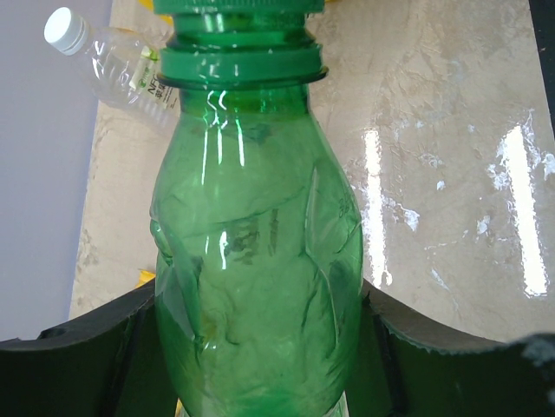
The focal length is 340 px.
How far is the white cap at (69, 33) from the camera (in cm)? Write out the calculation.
Real size ≈ 3.9 cm
Endpoints: (48, 19), (83, 42)
Apparent size = sqrt((83 - 48)^2 + (42 - 19)^2) = 42 px
Distance from the camera = focal length * real size / apparent size = 340 * 3.9 / 42 = 31.6 cm
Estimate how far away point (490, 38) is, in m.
0.379
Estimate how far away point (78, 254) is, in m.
0.597
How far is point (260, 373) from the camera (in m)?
0.070
